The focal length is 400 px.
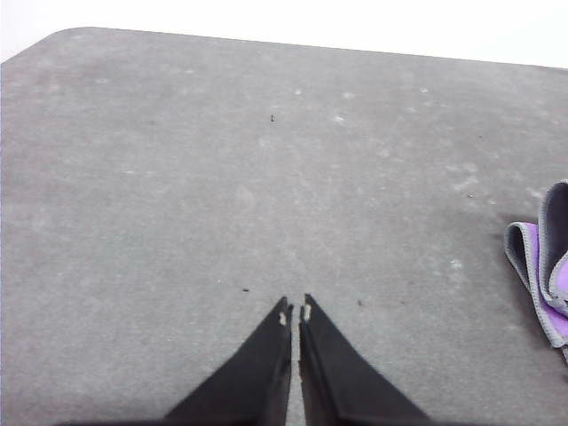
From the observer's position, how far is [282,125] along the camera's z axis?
0.443m

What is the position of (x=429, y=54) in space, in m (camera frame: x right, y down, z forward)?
(0.227, -0.268, 0.688)

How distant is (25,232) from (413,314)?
267 millimetres

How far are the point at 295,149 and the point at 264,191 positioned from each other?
0.080 m

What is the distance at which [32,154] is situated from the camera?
35.5 centimetres

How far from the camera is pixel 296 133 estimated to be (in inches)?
17.02

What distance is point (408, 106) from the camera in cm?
51.5

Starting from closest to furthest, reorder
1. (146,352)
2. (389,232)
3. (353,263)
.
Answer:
1. (146,352)
2. (353,263)
3. (389,232)

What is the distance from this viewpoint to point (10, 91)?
0.447m

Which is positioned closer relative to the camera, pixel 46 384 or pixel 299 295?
pixel 46 384

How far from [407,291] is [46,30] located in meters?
0.713

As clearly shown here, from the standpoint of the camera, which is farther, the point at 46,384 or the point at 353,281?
the point at 353,281

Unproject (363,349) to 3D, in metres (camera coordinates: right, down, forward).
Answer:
(0.039, 0.078, 0.231)

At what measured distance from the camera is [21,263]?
0.258 m

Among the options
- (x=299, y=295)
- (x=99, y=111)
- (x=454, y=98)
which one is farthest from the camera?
(x=454, y=98)

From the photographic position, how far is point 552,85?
62.9 cm

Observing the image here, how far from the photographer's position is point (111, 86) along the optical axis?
1.585ft

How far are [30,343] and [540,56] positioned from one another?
0.805m

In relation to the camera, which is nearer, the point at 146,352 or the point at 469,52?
the point at 146,352

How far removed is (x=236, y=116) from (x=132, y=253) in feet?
0.745

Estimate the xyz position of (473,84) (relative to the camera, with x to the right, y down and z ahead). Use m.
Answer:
(0.262, -0.188, 0.598)

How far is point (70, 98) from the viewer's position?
1.473ft

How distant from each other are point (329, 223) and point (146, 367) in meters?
0.166
